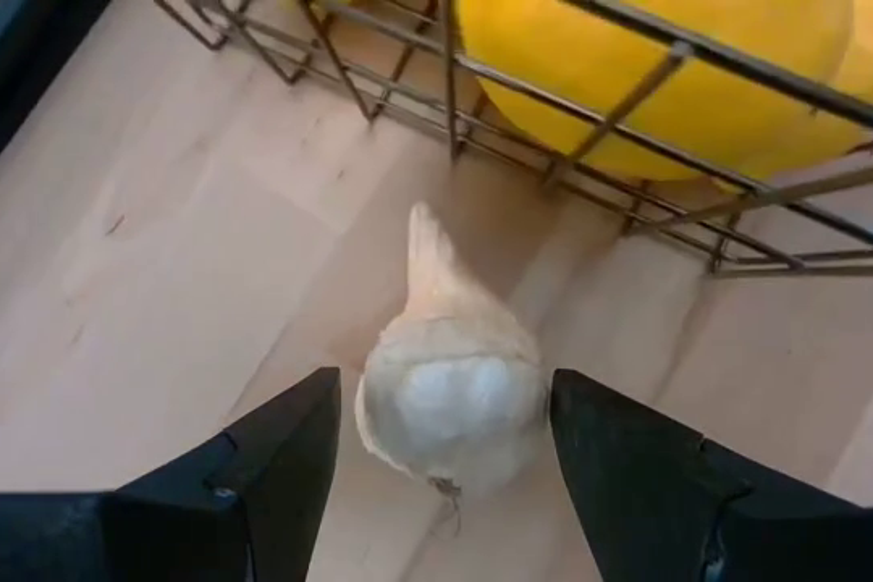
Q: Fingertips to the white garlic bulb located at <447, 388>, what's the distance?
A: 0.5 cm
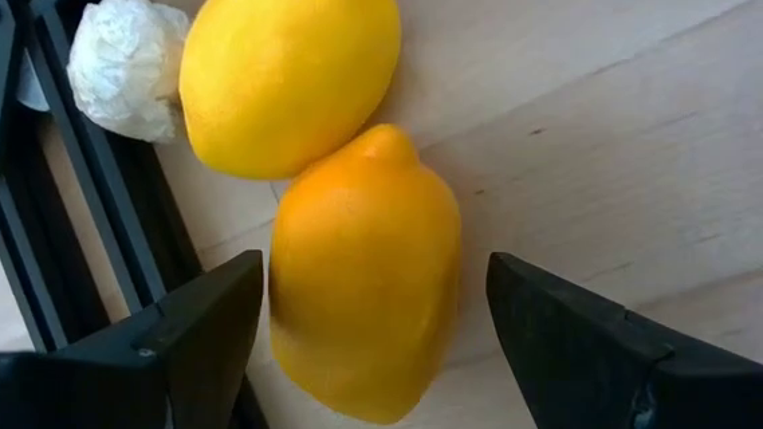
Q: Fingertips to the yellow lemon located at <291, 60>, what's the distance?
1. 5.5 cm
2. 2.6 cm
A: 1.
